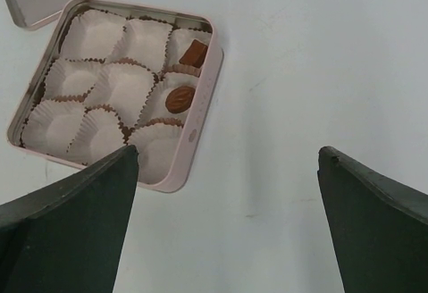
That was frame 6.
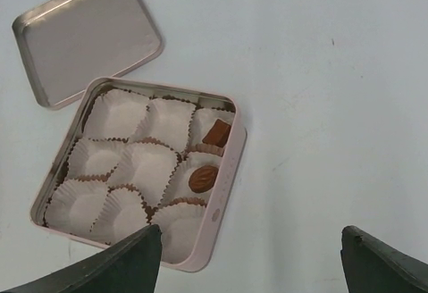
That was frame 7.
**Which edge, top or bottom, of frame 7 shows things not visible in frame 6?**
Top.

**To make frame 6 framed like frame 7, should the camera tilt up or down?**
Up.

